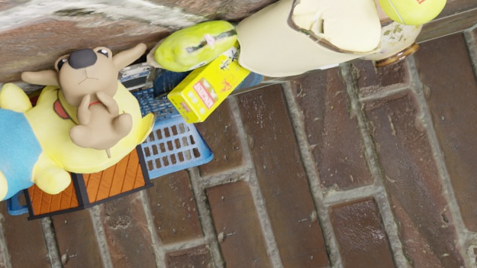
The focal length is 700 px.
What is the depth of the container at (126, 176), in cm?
128.8
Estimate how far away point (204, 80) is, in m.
0.755
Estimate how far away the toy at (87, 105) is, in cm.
70.5
